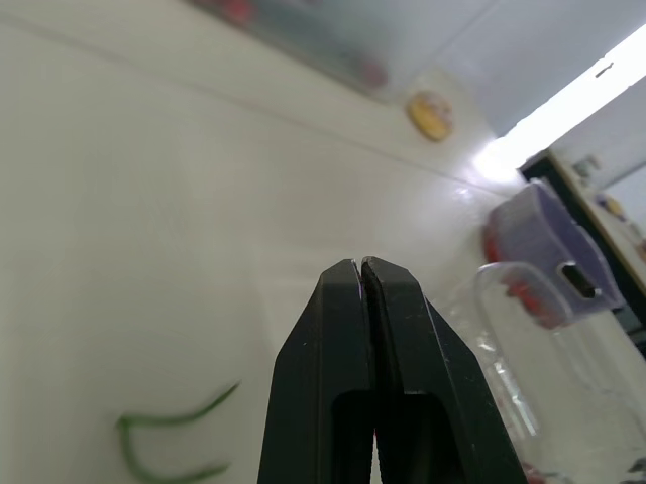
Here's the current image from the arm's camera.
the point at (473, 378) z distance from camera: 6 cm.
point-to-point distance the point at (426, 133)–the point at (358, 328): 54 cm.
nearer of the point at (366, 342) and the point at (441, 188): The point at (366, 342).
